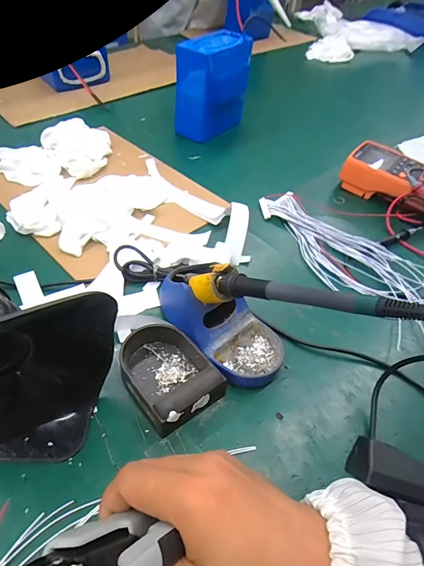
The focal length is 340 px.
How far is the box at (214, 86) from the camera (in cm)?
65.9
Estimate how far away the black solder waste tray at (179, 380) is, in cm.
33.6
